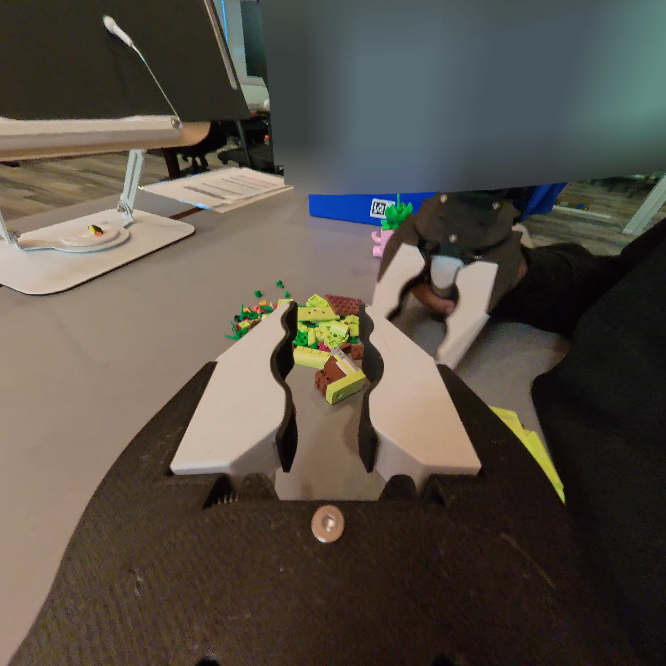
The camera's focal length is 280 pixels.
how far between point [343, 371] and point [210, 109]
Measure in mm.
About 391 millimeters, straight-line.
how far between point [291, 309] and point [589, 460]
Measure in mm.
About 212 millimeters, straight-line.
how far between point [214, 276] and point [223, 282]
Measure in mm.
About 20 millimeters, straight-line.
